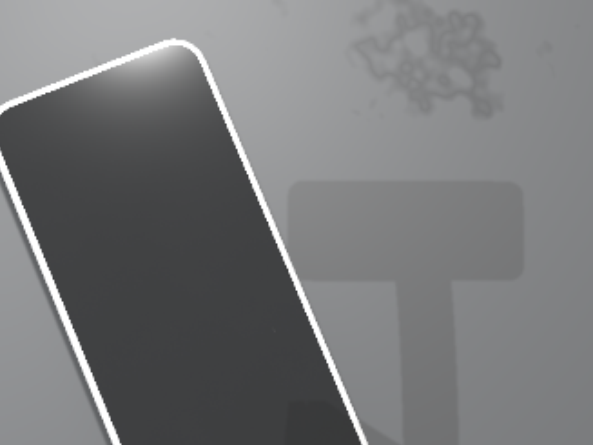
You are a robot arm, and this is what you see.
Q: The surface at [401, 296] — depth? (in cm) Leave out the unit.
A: 34.6
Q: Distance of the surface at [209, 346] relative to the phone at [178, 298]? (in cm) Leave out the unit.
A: 1.6
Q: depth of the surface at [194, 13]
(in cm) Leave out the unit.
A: 34.0
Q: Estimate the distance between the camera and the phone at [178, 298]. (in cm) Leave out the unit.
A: 32.3
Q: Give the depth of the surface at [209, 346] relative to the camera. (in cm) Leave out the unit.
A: 32.4
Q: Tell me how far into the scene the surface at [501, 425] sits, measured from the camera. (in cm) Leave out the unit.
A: 34.8
